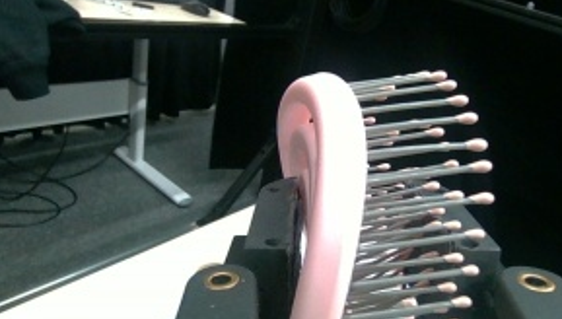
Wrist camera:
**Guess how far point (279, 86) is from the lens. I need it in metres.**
The camera is 1.62 metres from point (279, 86).

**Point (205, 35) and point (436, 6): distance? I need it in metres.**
My estimate is 0.70 metres.

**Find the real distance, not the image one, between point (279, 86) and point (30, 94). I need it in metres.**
The distance is about 0.92 metres.

